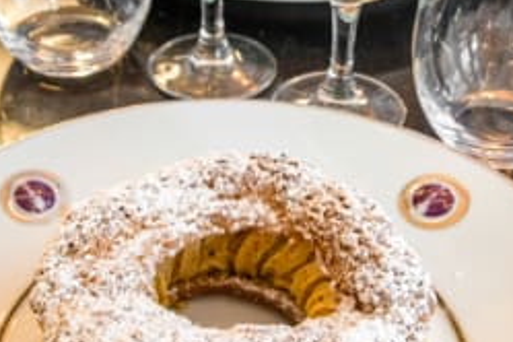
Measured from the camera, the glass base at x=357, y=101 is 69.6 cm away.
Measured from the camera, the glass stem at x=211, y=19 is 72.6 cm away.
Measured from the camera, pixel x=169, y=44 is 73.5 cm away.
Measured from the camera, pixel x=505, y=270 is 60.2 cm away.
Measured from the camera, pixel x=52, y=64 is 70.9 cm away.
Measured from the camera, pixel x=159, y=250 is 57.1 cm away.
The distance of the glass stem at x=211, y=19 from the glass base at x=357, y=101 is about 7.8 cm.
